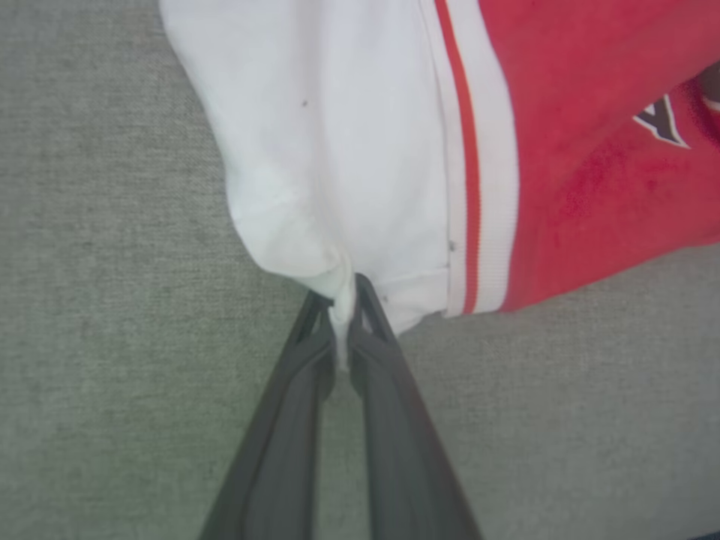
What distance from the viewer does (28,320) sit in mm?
100

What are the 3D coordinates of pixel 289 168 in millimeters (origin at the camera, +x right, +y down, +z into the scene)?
(-18, -25, 91)

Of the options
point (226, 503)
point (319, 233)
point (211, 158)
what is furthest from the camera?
point (211, 158)

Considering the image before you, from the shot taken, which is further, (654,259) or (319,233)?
(654,259)

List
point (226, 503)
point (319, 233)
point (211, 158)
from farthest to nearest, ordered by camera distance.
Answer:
point (211, 158), point (319, 233), point (226, 503)

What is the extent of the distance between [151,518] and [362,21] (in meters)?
0.158

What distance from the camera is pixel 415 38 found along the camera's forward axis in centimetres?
10.7

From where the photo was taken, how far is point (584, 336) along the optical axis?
0.120m

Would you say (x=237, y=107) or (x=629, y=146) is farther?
(x=629, y=146)

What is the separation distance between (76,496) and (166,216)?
0.272ft

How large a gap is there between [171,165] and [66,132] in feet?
0.110

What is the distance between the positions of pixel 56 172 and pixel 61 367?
0.185 feet

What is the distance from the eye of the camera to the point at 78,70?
0.108 meters

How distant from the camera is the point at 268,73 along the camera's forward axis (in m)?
0.097

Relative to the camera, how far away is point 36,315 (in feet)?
0.330

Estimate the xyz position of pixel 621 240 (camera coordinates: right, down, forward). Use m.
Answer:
(0.082, -0.009, 0.113)

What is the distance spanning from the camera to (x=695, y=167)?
0.398 ft

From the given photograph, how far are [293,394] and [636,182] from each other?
127 mm

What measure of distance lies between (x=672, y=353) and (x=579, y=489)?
0.186 ft

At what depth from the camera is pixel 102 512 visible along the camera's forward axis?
100mm

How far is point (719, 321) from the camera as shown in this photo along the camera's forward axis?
12.7cm

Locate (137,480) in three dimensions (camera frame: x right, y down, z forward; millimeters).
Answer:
(-62, 59, 101)

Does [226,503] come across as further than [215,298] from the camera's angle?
No
